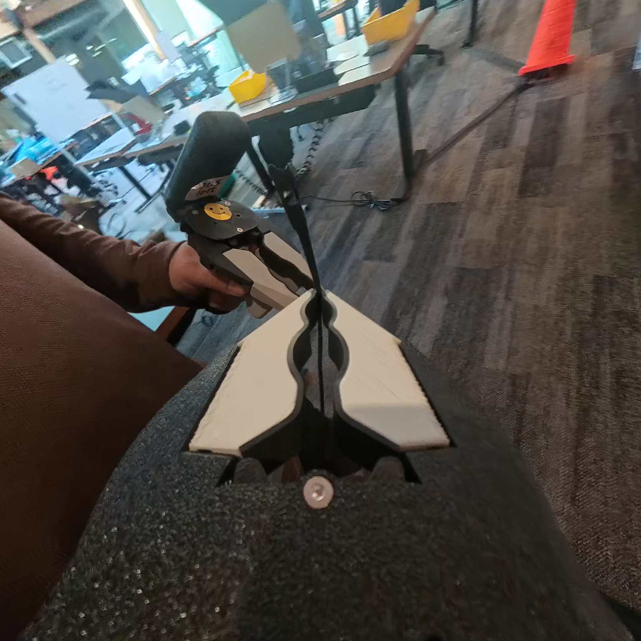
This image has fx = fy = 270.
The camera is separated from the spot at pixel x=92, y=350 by 23.0 centimetres.
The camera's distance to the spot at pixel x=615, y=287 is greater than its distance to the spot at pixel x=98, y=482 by 80.7 centimetres.
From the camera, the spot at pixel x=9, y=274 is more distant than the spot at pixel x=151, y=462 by 14.3 centimetres.
